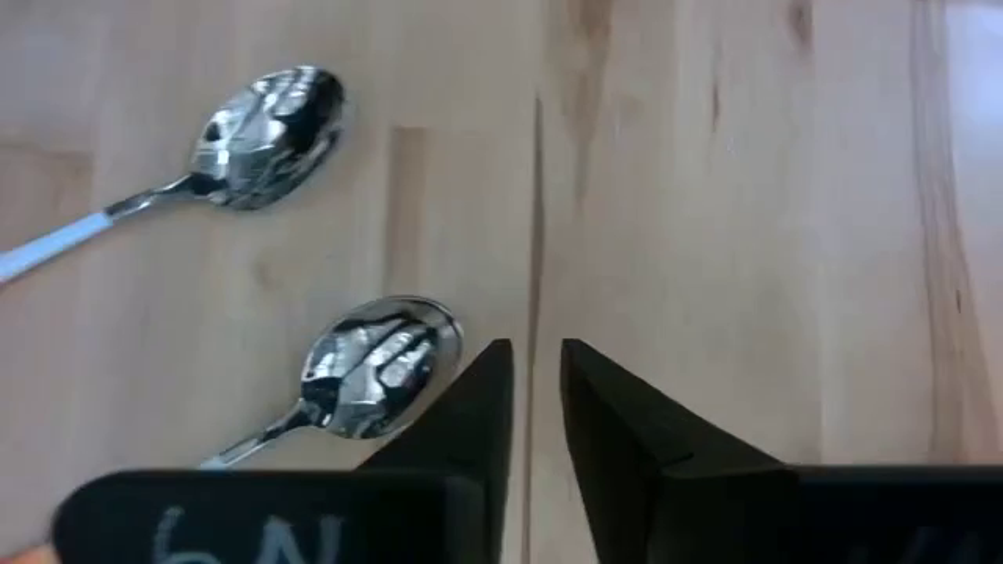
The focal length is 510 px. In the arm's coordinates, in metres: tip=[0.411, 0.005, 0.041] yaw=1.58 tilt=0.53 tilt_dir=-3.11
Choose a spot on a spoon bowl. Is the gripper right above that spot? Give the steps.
Spoon bowl: at (376, 359)
Spot straight below the gripper: (537, 363)
Error right in the image ≈ -0.042 m
Error up in the image ≈ 0.000 m
Image right, in the arm's axes = (cos(yaw), sin(yaw)) = (cos(1.58), sin(1.58)) = (-0.009, 1.000)
Image up, in the arm's axes = (-sin(yaw), cos(yaw)) = (-1.000, -0.009)
Move = error right * image right + error up * image up = -0.042 * (-0.009, 1.000) + 0.000 * (-1.000, -0.009) = (0.000, -0.042) m
Goal = tip + move = (0.411, 0.005) + (0.000, -0.042) = (0.411, -0.037) m
Distance to move = sqrt(0.000^2 + (-0.042)^2) = 0.042 m
Lined up (within 0.02 m)? 0.042 >= 0.02, so no
